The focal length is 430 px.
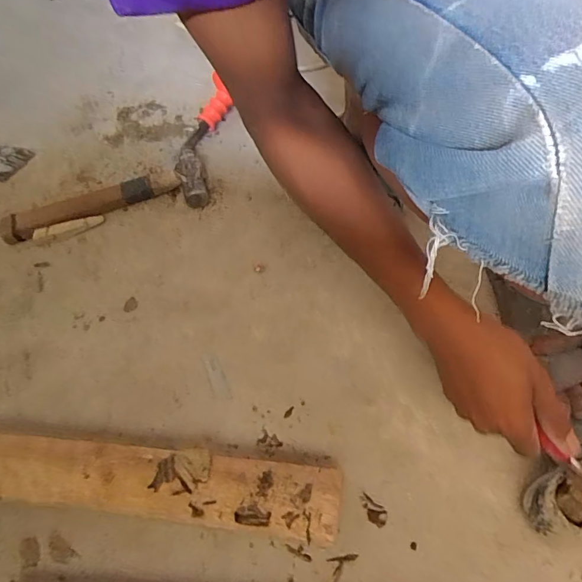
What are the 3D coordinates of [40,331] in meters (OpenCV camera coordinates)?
(-0.313, 0.049, 0.563)

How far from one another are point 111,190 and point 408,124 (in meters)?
0.59

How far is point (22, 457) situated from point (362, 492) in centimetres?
33.5

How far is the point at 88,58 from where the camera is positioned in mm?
870

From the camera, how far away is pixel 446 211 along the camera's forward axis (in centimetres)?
19.2

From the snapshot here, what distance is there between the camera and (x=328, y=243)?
58.4 cm

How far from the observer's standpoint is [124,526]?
44.1 centimetres

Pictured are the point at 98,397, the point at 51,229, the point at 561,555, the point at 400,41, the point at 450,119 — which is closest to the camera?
the point at 450,119

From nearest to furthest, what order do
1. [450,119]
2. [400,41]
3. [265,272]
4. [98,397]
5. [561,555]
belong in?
[450,119] < [400,41] < [561,555] < [98,397] < [265,272]

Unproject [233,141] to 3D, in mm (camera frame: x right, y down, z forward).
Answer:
(-96, -252, 710)

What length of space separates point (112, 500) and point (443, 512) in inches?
12.18

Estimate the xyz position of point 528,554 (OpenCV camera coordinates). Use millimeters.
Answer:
(212, 233, 391)

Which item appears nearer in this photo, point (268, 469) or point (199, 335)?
point (268, 469)

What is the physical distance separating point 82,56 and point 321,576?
987 mm

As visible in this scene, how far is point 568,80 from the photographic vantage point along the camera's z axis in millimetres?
132

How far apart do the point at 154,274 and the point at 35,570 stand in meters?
0.33

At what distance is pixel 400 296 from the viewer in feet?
1.17

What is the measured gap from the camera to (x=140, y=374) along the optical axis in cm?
52.4

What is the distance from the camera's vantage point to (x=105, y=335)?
21.83 inches

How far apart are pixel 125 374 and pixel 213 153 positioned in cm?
37.6

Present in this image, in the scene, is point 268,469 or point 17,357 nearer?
point 268,469

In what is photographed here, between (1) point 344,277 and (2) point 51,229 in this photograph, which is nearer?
(1) point 344,277

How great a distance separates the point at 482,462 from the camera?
16.96 inches
